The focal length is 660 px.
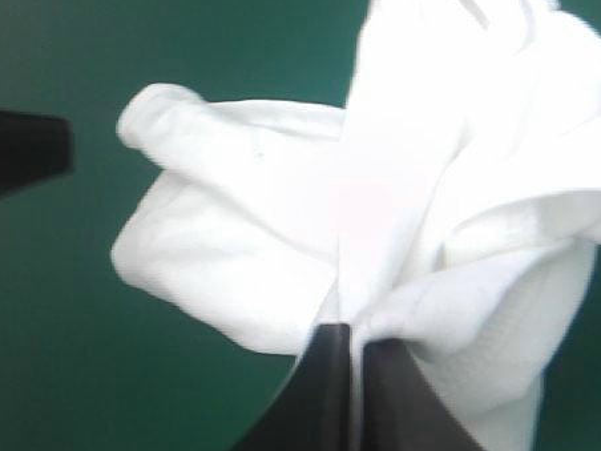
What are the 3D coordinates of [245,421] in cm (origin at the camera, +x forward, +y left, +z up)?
(38.3, 3.1, -11.1)

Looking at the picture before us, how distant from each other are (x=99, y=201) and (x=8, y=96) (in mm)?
229

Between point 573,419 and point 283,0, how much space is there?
27.7 centimetres

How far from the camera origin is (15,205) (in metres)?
0.64

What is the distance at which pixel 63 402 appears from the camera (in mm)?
538

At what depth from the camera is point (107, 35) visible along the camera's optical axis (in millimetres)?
542

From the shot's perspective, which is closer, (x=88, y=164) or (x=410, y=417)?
(x=410, y=417)

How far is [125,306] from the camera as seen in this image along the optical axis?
1.598 ft

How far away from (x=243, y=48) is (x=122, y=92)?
143 millimetres

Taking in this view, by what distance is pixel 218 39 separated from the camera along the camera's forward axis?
435mm

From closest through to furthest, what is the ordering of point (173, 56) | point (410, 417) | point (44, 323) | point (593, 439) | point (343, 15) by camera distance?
1. point (410, 417)
2. point (593, 439)
3. point (343, 15)
4. point (173, 56)
5. point (44, 323)

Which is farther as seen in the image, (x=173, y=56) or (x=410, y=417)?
(x=173, y=56)

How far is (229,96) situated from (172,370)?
18.1 centimetres

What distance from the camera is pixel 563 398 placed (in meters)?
0.25

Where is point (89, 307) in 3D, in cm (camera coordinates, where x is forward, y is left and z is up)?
(52.4, 16.1, -6.3)

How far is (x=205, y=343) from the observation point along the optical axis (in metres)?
0.42

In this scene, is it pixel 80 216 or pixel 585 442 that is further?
pixel 80 216

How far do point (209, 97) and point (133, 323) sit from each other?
169mm

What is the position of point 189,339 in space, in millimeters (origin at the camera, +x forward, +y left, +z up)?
(427, 70, -72)

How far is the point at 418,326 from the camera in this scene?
112mm

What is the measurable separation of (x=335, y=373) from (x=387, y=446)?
0.062ft

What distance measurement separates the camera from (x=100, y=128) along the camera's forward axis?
21.15 inches

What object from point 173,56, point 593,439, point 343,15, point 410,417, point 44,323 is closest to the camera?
point 410,417
